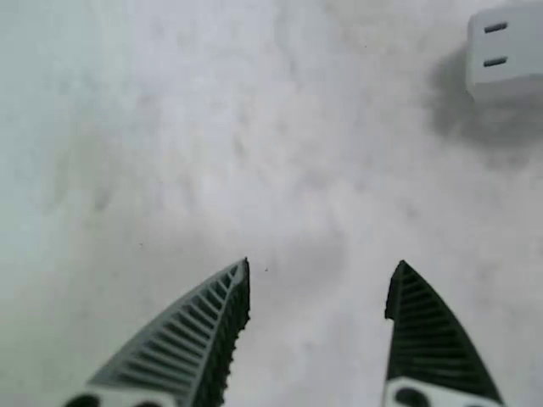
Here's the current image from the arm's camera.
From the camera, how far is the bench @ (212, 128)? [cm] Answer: 17.3 centimeters
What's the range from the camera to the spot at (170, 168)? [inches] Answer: 6.9 inches
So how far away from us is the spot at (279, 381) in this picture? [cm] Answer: 15.4 centimeters
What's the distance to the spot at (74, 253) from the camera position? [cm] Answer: 18.1 centimeters
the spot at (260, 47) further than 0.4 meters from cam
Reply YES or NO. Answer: NO
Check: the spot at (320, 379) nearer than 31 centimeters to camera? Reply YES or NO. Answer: YES
